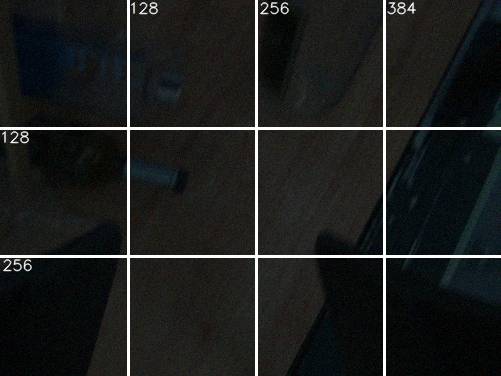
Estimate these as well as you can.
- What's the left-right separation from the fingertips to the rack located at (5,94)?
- 17.7 centimetres left
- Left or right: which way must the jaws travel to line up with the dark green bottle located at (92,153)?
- left
